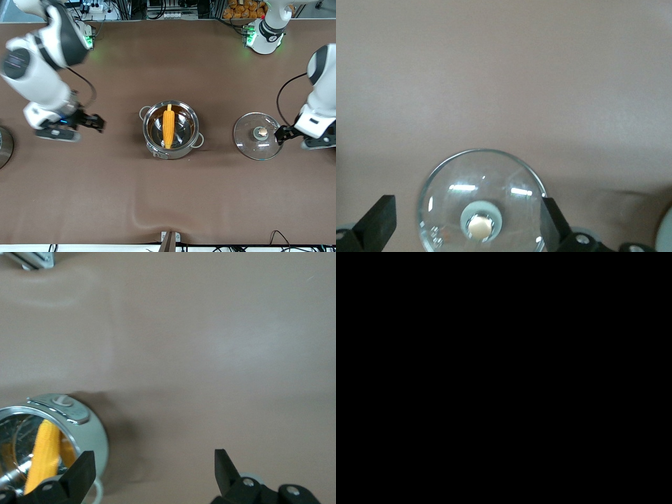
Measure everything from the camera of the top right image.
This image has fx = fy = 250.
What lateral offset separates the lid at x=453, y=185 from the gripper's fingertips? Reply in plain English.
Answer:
46 mm to the left, roughly.
